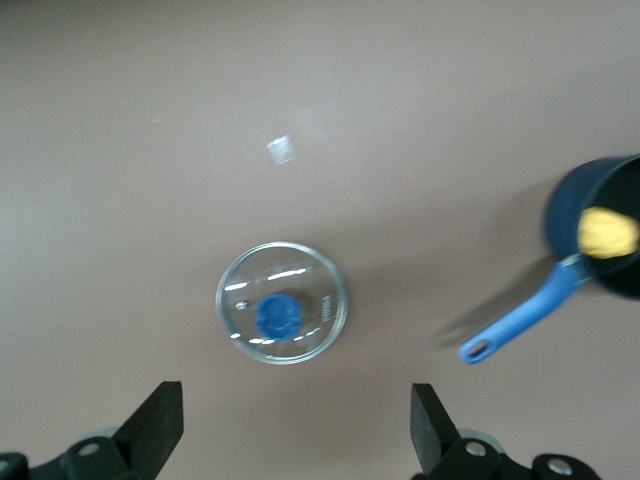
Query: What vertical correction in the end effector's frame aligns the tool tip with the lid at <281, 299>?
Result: Down: 32 mm
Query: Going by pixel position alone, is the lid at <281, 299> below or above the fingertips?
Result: Above
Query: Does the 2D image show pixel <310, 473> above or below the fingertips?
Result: Below
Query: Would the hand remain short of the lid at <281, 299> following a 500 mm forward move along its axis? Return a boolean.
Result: False
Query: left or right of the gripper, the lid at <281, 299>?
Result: Left
